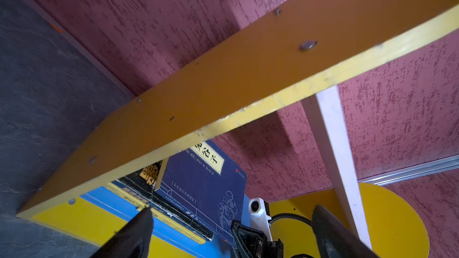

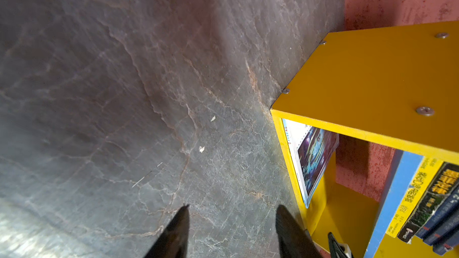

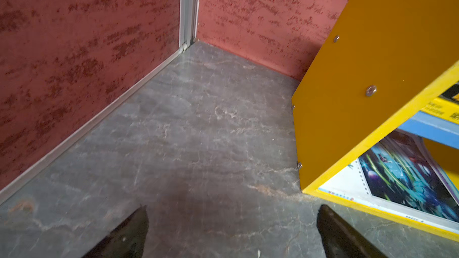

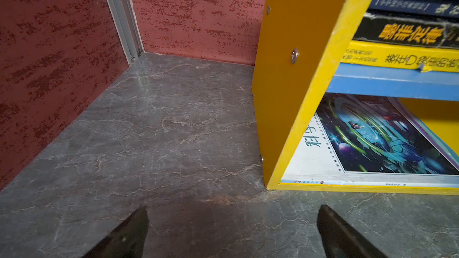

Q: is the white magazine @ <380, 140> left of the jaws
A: Nope.
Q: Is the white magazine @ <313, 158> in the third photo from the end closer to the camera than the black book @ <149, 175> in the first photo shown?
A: Nope.
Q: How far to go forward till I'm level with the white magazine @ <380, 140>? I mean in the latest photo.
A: 14.3cm.
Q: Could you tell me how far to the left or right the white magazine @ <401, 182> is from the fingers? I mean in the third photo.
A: Right: 26.3cm.
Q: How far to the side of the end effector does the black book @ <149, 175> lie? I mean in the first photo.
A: Left: 11.3cm.
